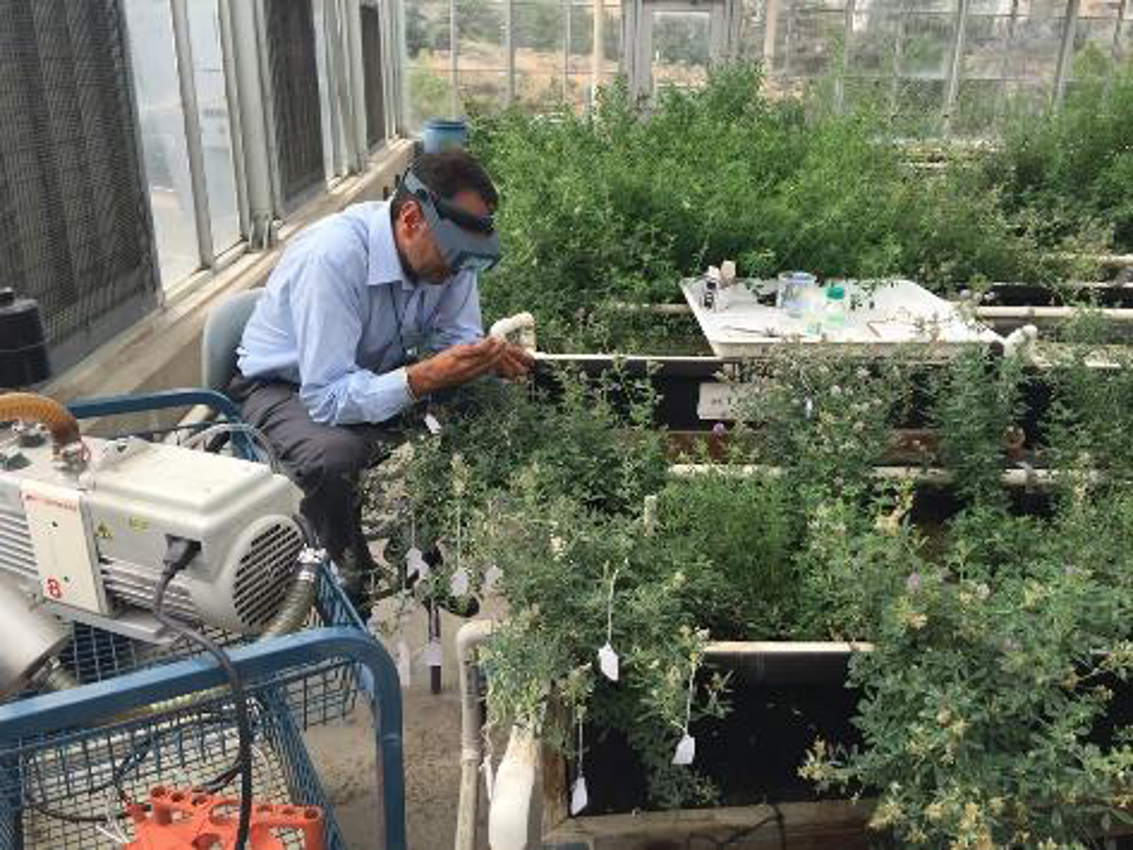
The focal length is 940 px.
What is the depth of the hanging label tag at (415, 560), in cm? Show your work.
Edges: (417, 548), (417, 579)
Actual size: about 5.7 cm
Size in pixels = 579 - 548 = 31 px
Distance = focal length * actual size / size in pixels = 940 * 5.7 / 31 = 172.8 cm
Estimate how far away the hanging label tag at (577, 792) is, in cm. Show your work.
Edges: (581, 773), (577, 815)
Actual size: about 5.7 cm
Size in pixels = sqrt((581 - 577)^2 + (815 - 773)^2) = 42 px
Distance = focal length * actual size / size in pixels = 940 * 5.7 / 42 = 127.6 cm
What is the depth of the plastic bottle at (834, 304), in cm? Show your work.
Edges: (835, 281), (834, 331)
Actual size: about 14.1 cm
Size in pixels = sqrt((835 - 834)^2 + (331 - 281)^2) = 50 px
Distance = focal length * actual size / size in pixels = 940 * 14.1 / 50 = 265.1 cm
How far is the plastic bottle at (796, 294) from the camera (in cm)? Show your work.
Edges: (796, 271), (796, 317)
Actual size: about 13.4 cm
Size in pixels = 317 - 271 = 46 px
Distance = focal length * actual size / size in pixels = 940 * 13.4 / 46 = 273.8 cm
